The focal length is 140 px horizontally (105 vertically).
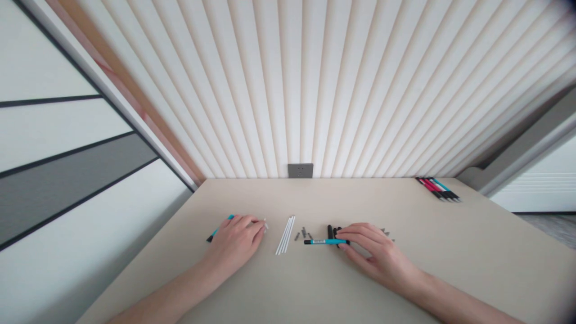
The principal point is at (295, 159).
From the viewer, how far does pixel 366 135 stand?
1.045 m

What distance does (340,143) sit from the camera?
1.117 m

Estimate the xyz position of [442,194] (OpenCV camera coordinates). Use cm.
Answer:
(47.5, 15.0, 46.0)

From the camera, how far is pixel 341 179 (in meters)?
0.535

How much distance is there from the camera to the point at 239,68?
71.1cm

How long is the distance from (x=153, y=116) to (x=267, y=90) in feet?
2.000

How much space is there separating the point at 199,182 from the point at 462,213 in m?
0.870

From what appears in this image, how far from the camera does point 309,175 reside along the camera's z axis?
0.516 m

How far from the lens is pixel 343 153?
1.181m

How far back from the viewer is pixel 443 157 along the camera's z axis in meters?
0.482

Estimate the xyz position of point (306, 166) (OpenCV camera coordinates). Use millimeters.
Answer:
(38, 34, 493)

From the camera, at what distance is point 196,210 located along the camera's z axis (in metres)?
0.402

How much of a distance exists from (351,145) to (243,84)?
91.2 cm

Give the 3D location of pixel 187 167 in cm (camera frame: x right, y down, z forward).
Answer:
(-37.3, 3.9, 49.3)

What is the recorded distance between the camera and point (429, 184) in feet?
1.633

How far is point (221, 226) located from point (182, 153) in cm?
32.8

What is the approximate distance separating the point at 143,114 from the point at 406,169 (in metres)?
0.827
